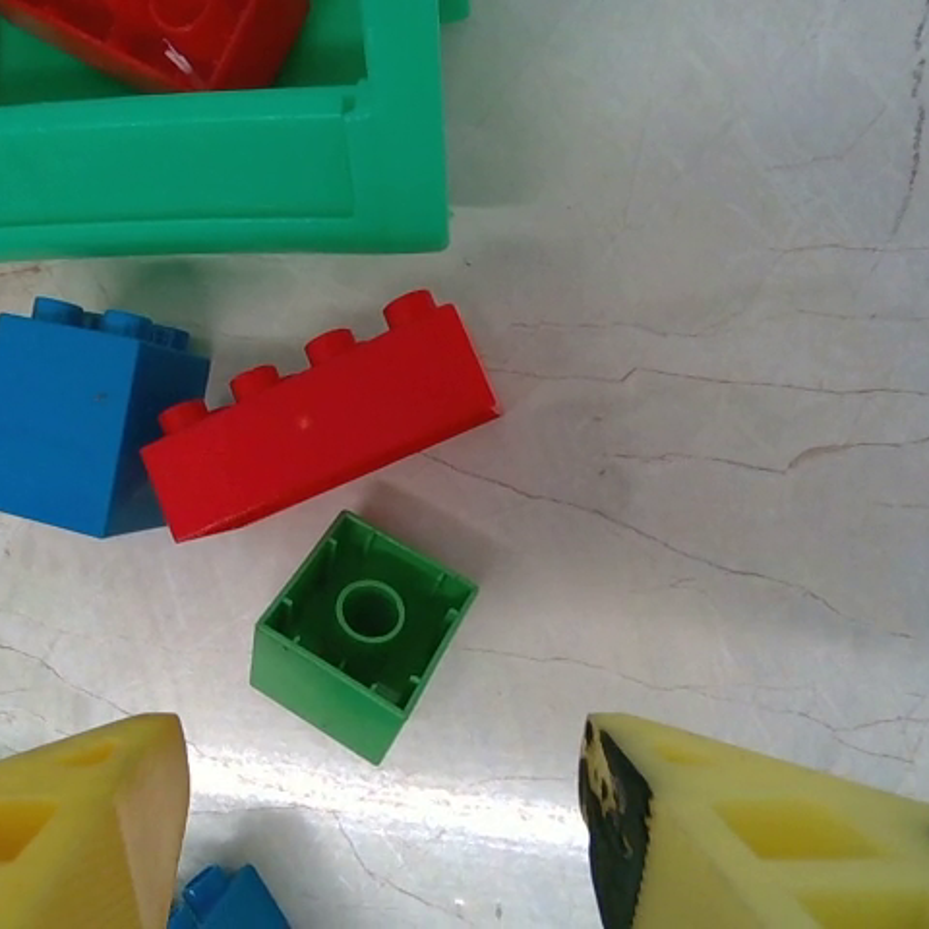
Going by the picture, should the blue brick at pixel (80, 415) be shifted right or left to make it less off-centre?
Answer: right
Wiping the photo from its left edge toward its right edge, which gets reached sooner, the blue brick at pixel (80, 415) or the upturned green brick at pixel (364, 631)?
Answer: the blue brick
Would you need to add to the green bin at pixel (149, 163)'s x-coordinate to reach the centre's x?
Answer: yes
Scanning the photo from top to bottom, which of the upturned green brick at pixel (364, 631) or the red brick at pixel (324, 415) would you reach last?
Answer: the upturned green brick
